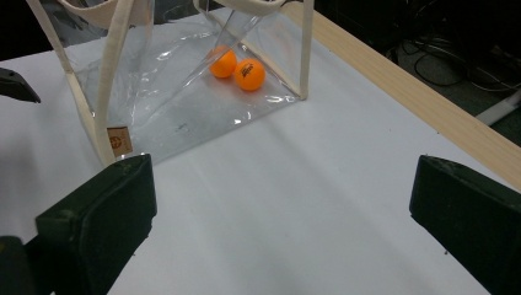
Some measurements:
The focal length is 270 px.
I'm curious how wide the orange ball at (250, 71) is. In m, please. Tell me briefly.
Answer:
The orange ball at (250, 71): about 0.039 meters.
Is the small brown square label farther from the camera than the bag, or is it the other way around? Tell me briefly.
Answer:
Looks like the bag.
